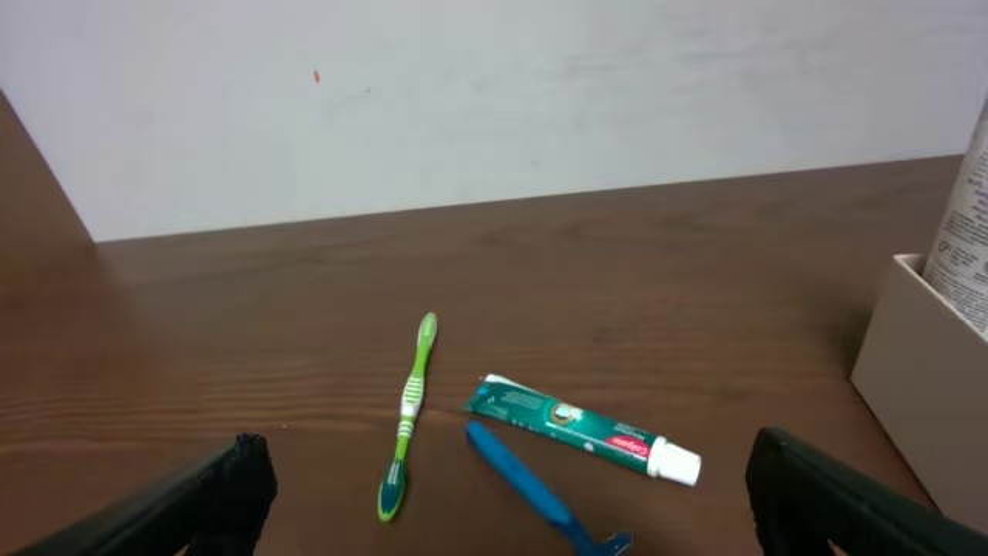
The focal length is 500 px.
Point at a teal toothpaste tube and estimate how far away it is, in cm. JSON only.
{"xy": [505, 400], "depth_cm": 31.6}
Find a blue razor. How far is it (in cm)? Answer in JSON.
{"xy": [496, 453], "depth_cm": 28.1}
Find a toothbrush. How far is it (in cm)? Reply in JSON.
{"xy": [392, 485], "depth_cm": 27.4}
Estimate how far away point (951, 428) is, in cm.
22.8
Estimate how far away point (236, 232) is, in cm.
62.5
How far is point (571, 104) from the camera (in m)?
0.549
